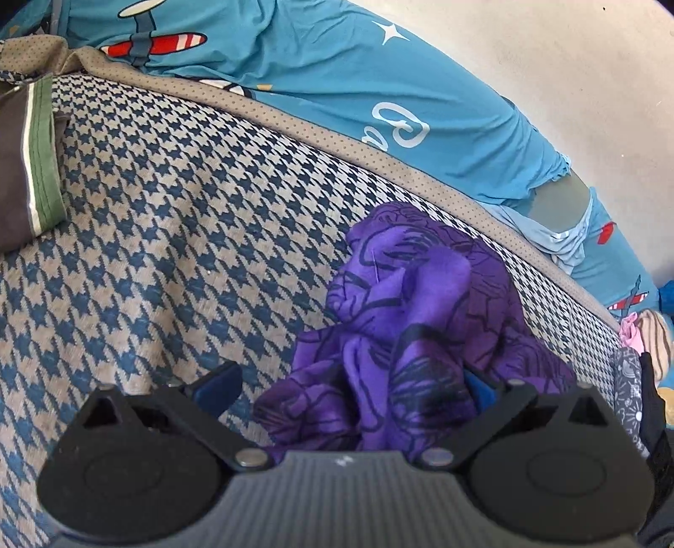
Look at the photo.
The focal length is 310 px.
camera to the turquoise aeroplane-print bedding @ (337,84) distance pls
32.3 cm
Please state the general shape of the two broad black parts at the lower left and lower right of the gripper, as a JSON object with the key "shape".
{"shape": "round"}
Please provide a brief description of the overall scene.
A gripper is positioned over a surface with a dark blue and beige houndstooth-like pattern, with a crumpled purple cloth in front of it. Turquoise fabric with an aeroplane print lies along the back beside a pale wall. Other textiles are visible at the left and right edges.
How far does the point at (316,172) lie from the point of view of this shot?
31.1 cm
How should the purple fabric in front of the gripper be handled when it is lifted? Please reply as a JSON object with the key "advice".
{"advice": "Grasp a raised fold firmly, lift slowly, and avoid pinching the patterned surface beneath it."}
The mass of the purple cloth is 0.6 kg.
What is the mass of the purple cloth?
The mass of the purple cloth is 0.6 kg.
